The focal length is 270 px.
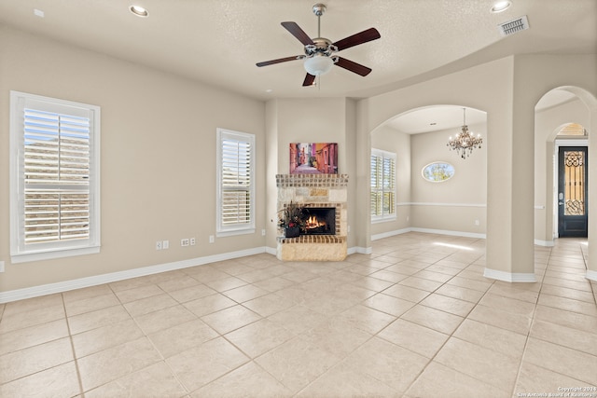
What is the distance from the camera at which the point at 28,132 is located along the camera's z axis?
3.23 m

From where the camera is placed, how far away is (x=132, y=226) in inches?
159

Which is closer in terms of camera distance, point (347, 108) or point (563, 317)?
point (563, 317)

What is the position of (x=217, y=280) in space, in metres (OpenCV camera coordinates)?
(-1.16, 1.17, 3.92)

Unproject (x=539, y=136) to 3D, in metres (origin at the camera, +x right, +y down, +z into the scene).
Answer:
(5.49, -1.42, 6.19)

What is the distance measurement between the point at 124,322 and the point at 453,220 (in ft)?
26.8

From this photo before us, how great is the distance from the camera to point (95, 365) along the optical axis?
1.97 metres

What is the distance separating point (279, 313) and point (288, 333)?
1.34ft

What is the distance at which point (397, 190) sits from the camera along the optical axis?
8.41 m

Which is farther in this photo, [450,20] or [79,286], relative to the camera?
[79,286]

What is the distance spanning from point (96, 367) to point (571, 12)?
535cm

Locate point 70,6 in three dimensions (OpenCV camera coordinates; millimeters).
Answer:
(-2324, -1958, 2773)

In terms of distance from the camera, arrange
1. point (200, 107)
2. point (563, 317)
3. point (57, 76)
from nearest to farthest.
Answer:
point (563, 317) < point (57, 76) < point (200, 107)

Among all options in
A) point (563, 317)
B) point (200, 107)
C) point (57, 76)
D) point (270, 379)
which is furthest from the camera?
point (200, 107)

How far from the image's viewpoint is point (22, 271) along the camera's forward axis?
10.5 feet

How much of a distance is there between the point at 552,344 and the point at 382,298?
147 cm

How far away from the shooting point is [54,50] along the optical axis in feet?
11.1

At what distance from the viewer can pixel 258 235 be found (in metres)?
5.65

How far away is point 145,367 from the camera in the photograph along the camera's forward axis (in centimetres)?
195

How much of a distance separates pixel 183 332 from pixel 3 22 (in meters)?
3.94

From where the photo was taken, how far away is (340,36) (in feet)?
10.7

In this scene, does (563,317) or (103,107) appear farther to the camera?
(103,107)

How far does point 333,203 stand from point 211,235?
7.72ft
